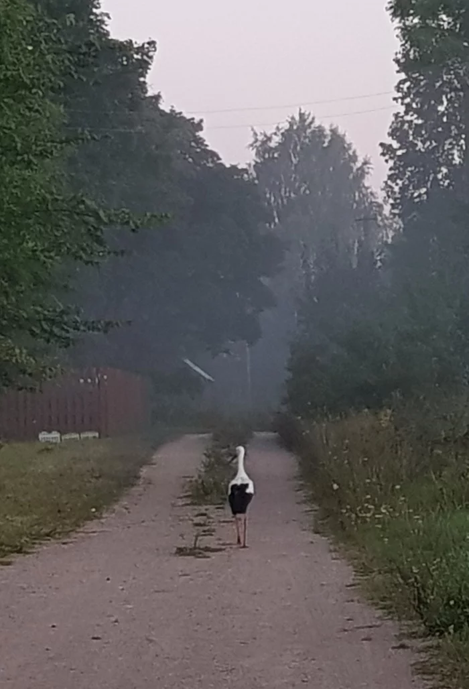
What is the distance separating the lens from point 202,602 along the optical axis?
12258 mm

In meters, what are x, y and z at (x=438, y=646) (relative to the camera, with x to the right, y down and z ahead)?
(1.37, 2.02, 9.55)

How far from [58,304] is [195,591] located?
774 inches

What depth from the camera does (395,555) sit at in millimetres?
13078

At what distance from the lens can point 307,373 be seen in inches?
1710

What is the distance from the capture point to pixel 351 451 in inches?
911

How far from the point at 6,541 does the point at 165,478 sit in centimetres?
1222

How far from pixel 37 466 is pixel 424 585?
17.5 m

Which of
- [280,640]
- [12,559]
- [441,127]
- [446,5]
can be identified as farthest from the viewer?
[441,127]

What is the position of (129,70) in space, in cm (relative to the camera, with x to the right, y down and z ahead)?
(-360, -943, 4900)

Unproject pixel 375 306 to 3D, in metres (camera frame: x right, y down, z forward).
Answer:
(4.31, -1.16, 43.56)

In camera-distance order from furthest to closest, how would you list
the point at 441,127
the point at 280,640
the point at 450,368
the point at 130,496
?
the point at 441,127
the point at 450,368
the point at 130,496
the point at 280,640

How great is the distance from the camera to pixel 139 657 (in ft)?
31.9

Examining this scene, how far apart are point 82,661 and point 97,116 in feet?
128

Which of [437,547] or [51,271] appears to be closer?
[437,547]

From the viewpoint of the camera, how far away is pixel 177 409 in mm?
64688

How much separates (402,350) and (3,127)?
51.3 feet

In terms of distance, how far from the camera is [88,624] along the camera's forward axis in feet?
36.5

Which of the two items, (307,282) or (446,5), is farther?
(307,282)

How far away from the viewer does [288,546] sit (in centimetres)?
1662

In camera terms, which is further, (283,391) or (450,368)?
(283,391)

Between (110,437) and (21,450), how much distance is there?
31.3 feet

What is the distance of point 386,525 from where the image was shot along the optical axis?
15.4 meters
